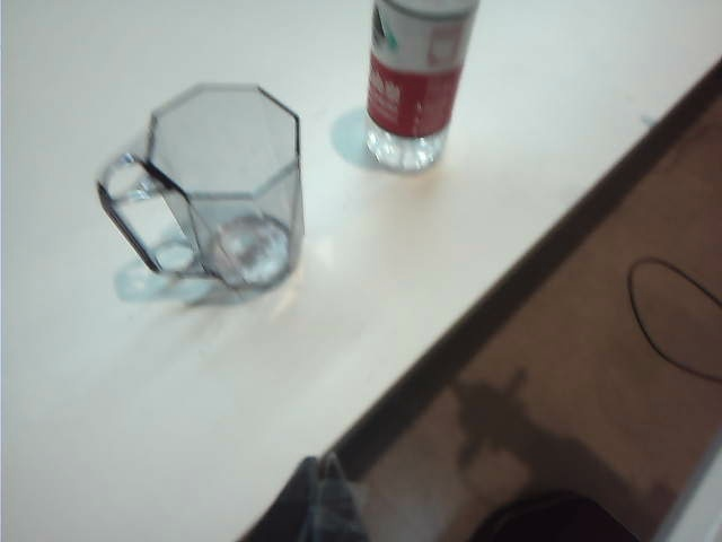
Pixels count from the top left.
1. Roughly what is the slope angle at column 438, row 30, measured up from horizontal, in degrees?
84°
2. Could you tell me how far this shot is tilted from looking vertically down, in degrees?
31°
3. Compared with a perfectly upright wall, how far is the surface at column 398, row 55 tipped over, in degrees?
4°
